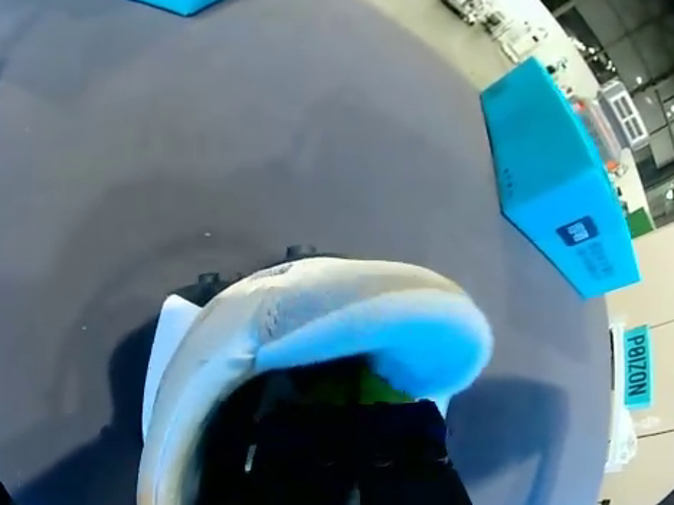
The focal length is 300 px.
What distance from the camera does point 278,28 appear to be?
0.242m

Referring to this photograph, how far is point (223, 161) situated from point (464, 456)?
0.278 m

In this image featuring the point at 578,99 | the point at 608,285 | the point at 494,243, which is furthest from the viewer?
the point at 578,99

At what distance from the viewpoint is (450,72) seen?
0.430 metres

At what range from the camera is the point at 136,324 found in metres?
0.118

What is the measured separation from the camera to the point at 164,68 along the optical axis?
0.165 metres

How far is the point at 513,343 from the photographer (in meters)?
0.266

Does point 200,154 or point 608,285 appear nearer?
point 200,154

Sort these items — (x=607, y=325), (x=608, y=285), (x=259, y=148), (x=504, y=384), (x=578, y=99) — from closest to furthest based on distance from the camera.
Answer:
(x=259, y=148) → (x=504, y=384) → (x=608, y=285) → (x=607, y=325) → (x=578, y=99)

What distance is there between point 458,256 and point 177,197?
227mm

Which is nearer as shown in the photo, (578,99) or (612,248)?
(612,248)

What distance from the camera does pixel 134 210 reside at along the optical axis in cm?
13.3

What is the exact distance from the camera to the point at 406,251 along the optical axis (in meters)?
0.223

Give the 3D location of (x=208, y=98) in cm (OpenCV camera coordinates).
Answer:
(-9.0, -10.6, 17.7)

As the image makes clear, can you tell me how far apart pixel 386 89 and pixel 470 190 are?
0.475 ft

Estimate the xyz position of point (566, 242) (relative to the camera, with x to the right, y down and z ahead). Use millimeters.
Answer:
(327, -17, 343)

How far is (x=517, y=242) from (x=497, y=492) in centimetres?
29.8

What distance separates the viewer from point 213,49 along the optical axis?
19.2cm

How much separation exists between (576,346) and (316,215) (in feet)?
1.625

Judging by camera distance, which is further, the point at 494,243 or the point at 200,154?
the point at 494,243

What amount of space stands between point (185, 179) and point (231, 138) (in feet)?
0.141

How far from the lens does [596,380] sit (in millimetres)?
424

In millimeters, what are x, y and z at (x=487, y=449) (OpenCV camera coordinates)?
(131, 176, 203)
